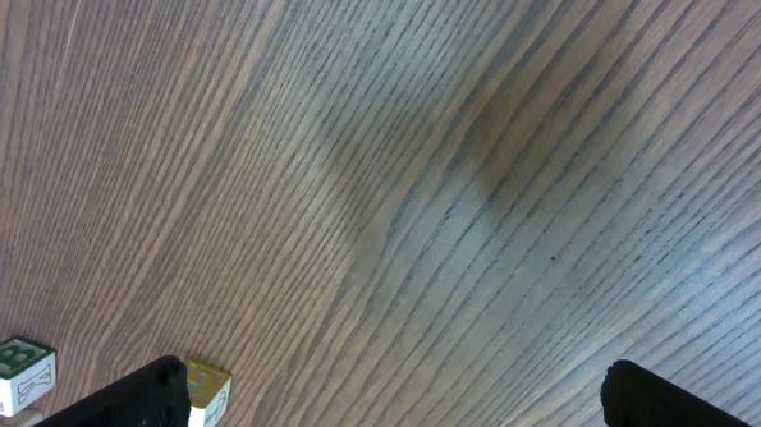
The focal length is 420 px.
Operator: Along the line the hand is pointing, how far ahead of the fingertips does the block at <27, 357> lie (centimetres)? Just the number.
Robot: 12.7
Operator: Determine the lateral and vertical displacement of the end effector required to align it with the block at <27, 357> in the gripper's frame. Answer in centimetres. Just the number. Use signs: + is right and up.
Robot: (-23.8, -10.9)
